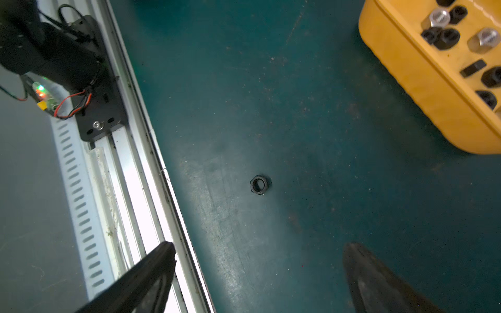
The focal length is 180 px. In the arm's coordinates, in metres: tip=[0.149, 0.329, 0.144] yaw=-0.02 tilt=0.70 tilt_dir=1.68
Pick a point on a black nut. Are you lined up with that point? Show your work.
Black nut: pixel (449, 36)
Where the gripper would land if lowered straight down: (267, 221)
Gap right in the picture ≈ 0.235 m
Gap up in the picture ≈ 0.217 m
Picture right, in the arm's axes = (cos(yaw), sin(yaw)) = (cos(-0.02), sin(-0.02)) = (1.000, -0.020)
Picture up, in the arm's axes = (-sin(yaw), cos(yaw)) = (0.020, 1.000)
Move = gap right × picture right + gap up × picture up = 0.235 × (1.000, -0.020) + 0.217 × (0.020, 1.000) = (0.239, 0.212) m
Target = tip + move = (0.149, 0.329) + (0.239, 0.212) = (0.388, 0.541) m
Length of the move = √(0.239² + 0.212²) = 0.319 m
Lined up (within 0.02 m)? 0.319 ≥ 0.02, so no
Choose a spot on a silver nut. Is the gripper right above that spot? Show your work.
Silver nut: pixel (439, 17)
Where the gripper would land if lowered straight down: (267, 221)
Gap right in the picture ≈ 0.226 m
Gap up in the picture ≈ 0.243 m
Picture right, in the arm's axes = (cos(yaw), sin(yaw)) = (cos(-0.02), sin(-0.02)) = (1.000, -0.020)
Picture up, in the arm's axes = (-sin(yaw), cos(yaw)) = (0.020, 1.000)
Move = gap right × picture right + gap up × picture up = 0.226 × (1.000, -0.020) + 0.243 × (0.020, 1.000) = (0.231, 0.238) m
Target = tip + move = (0.149, 0.329) + (0.231, 0.238) = (0.380, 0.567) m
Length of the move = √(0.231² + 0.238²) = 0.332 m
Lined up (within 0.02 m)? 0.332 ≥ 0.02, so no
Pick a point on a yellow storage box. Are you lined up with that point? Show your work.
Yellow storage box: pixel (425, 68)
Where the gripper would land if lowered straight down: (267, 221)
Gap right in the picture ≈ 0.173 m
Gap up in the picture ≈ 0.154 m
Picture right, in the arm's axes = (cos(yaw), sin(yaw)) = (cos(-0.02), sin(-0.02)) = (1.000, -0.020)
Picture up, in the arm's axes = (-sin(yaw), cos(yaw)) = (0.020, 1.000)
Move = gap right × picture right + gap up × picture up = 0.173 × (1.000, -0.020) + 0.154 × (0.020, 1.000) = (0.176, 0.151) m
Target = tip + move = (0.149, 0.329) + (0.176, 0.151) = (0.325, 0.480) m
Length of the move = √(0.176² + 0.151²) = 0.232 m
Lined up (within 0.02 m)? 0.232 ≥ 0.02, so no
